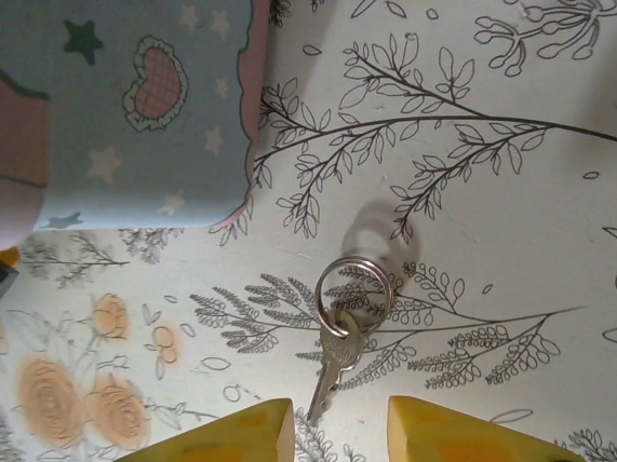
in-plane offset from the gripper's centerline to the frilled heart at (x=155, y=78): 3.6 cm left, 6.9 cm up.
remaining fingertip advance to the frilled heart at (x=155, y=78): 1.9 cm.
